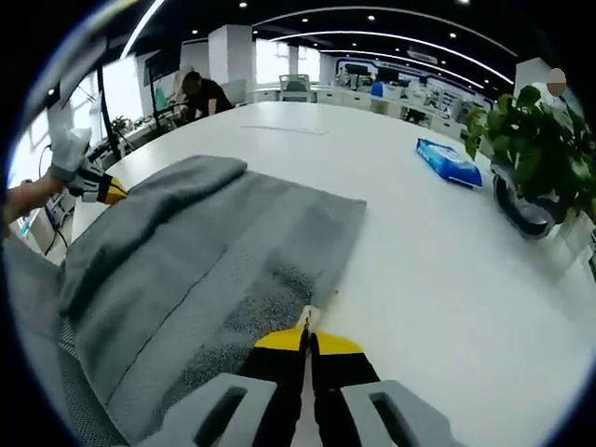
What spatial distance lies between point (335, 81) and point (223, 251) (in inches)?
226.94

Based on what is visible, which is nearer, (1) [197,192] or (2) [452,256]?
(2) [452,256]

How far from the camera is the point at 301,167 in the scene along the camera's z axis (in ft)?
0.968

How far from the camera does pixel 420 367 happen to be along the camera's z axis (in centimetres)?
9.6

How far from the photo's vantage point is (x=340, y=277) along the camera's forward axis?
15.1 cm

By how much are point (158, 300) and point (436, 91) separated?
6.027 meters

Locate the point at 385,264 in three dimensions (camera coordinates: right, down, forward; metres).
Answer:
(0.071, 0.027, 0.162)

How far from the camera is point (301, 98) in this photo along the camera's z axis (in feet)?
7.196

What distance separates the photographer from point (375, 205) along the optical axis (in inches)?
8.85

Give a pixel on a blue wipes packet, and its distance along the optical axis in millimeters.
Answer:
(448, 160), 287 millimeters

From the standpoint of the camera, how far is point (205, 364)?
90 mm

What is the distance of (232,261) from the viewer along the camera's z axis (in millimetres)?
149

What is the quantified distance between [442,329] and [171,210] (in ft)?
0.990

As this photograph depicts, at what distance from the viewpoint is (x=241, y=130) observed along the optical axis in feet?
1.582

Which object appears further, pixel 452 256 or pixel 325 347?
pixel 452 256

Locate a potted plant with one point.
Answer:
[535,140]

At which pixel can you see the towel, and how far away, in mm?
[214, 250], 157 mm

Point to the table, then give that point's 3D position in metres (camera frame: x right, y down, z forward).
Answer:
(427, 279), at (0.111, 0.041, 0.149)

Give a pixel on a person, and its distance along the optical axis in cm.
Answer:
(205,94), 137.0 cm

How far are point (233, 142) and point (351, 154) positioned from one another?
0.272 metres

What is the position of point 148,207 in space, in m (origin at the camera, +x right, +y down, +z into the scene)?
(-0.195, -0.034, 0.188)
